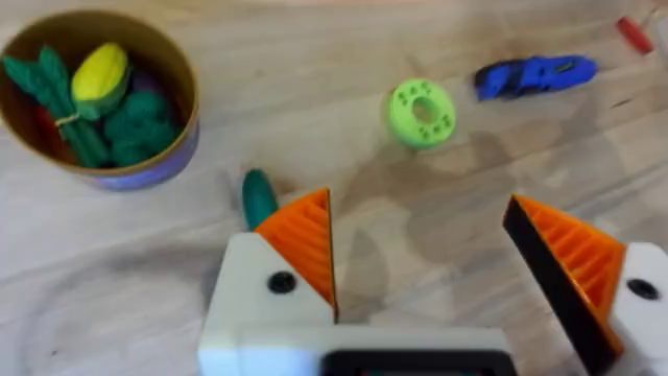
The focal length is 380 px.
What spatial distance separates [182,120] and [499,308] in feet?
1.379

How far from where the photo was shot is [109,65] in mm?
304

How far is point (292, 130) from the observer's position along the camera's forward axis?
434mm

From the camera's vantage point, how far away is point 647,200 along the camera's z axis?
58.4cm

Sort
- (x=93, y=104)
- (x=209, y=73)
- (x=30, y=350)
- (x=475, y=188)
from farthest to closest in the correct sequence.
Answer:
(x=475, y=188) → (x=209, y=73) → (x=30, y=350) → (x=93, y=104)

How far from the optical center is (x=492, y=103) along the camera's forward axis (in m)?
0.535

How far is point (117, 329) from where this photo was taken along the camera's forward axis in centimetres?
33.9

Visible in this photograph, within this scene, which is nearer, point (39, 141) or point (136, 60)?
point (39, 141)

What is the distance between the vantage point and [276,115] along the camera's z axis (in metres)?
0.432

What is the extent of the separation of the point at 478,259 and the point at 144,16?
47.7 centimetres

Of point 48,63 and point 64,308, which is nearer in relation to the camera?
point 48,63

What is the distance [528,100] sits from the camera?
21.96 inches

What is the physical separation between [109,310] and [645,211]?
720mm

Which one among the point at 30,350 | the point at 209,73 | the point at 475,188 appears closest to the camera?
the point at 30,350

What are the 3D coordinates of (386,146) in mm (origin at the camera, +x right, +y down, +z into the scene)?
(68, -55, 466)

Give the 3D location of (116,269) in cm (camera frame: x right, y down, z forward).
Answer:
(-19.7, 7.2, 34.9)

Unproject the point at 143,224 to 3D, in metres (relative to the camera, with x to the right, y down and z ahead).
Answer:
(-0.180, 0.031, 0.364)

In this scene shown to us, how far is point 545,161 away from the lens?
539 millimetres

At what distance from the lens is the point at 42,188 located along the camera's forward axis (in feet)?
1.134

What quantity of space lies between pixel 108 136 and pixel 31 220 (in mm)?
115

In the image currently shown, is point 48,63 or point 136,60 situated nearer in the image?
point 48,63

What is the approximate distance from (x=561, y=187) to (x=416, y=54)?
10.85 inches

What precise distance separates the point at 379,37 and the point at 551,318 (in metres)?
0.425
